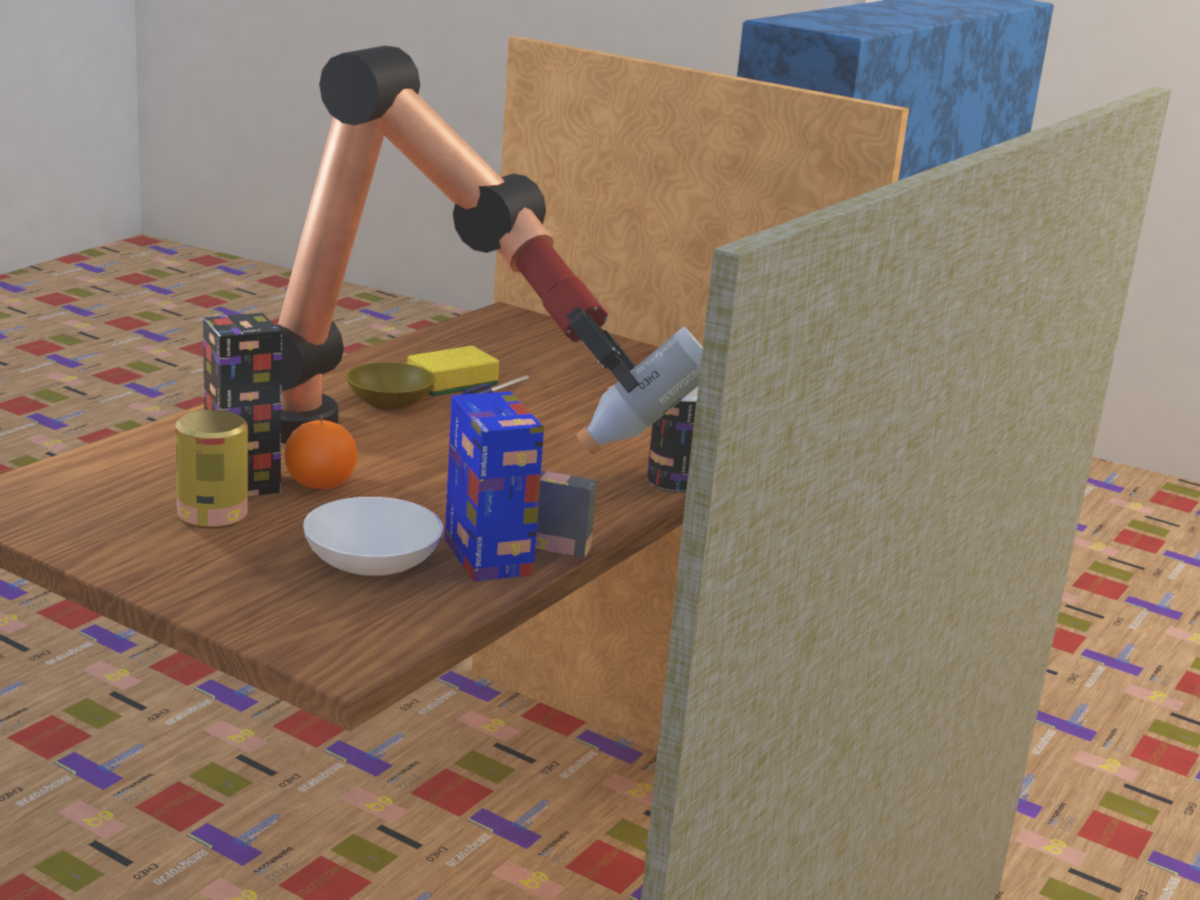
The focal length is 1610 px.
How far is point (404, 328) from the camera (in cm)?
448.3
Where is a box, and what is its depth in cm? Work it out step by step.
Position in the image: (493, 485)
Opposite edges: (489, 579), (498, 392)
Span in the image = sqrt((498 - 489)^2 + (579 - 392)^2) = 187 px
True span: about 19.3 cm
Distance from the camera = focal length * true span / span in the image = 1610 * 19.3 / 187 = 166.2 cm
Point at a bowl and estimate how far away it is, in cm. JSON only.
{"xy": [390, 383], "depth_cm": 213.0}
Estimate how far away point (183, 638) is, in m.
1.52
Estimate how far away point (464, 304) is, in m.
4.68
